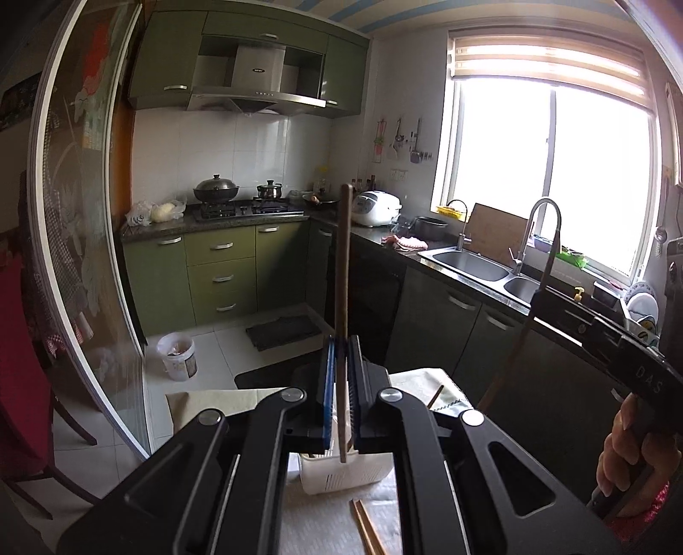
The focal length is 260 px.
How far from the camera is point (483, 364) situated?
35.59 inches

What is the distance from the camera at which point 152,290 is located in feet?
4.352

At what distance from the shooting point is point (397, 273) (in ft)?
4.019

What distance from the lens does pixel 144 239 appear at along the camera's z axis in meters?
1.183

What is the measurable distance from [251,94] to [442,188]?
139.9 cm

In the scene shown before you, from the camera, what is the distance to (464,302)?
3.112 ft

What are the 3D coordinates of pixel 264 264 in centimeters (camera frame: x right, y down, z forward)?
(-50.9, -10.6, 173.9)

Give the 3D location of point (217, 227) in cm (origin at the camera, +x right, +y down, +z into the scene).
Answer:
(-73.4, -31.7, 143.8)

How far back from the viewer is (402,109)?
1.604 m

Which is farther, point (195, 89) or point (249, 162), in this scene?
point (249, 162)

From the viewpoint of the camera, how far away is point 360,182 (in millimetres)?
2006

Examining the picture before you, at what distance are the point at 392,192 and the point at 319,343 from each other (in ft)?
3.958

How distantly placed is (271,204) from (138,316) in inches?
48.50

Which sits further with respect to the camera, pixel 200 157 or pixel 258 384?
pixel 200 157

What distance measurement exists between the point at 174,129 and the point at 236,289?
1308mm

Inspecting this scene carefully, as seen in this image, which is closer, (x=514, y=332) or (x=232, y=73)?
(x=514, y=332)

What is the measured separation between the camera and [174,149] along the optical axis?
147.7 cm
